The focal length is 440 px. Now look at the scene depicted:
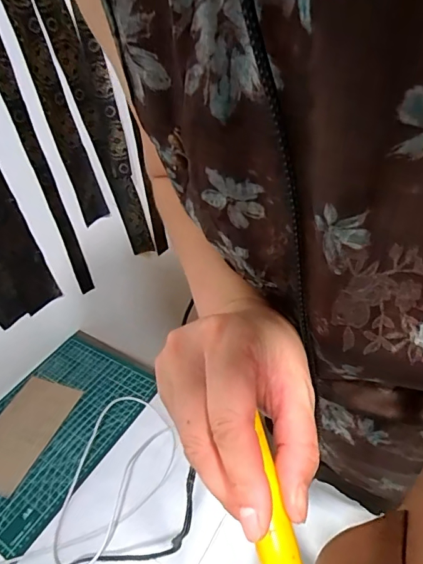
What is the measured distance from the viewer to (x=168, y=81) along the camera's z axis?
0.231 m

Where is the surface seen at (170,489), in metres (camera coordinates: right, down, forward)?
(-0.053, 0.271, 0.571)

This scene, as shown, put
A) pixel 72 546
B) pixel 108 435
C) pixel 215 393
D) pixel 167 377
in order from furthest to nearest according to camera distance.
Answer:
pixel 108 435 > pixel 72 546 > pixel 167 377 > pixel 215 393

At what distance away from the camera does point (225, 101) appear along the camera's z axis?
0.203 meters

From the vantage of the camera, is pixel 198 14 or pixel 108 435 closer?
pixel 198 14

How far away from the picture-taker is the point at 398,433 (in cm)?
34.5

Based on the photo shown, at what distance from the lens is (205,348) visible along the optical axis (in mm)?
202

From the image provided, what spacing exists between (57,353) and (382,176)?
0.712 meters

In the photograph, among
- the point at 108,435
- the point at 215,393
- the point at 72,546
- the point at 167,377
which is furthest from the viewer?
the point at 108,435

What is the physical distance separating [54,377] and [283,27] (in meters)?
0.694

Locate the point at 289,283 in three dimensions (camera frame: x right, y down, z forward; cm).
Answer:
(4.3, 0.1, 23.9)

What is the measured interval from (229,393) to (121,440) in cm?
50.4

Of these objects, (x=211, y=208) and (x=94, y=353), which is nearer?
(x=211, y=208)

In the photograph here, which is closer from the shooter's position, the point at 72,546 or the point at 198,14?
the point at 198,14

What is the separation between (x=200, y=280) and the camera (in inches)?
12.65

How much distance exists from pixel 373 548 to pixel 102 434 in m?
0.478

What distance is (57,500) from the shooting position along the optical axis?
0.579 meters

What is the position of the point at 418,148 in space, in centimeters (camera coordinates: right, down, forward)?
(7.6, -4.9, 16.0)

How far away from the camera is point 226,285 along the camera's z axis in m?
0.293

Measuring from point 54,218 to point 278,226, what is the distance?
0.578 meters

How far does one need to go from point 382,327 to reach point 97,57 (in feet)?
2.141

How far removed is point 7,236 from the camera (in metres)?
0.660

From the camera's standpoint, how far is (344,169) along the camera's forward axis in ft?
0.562
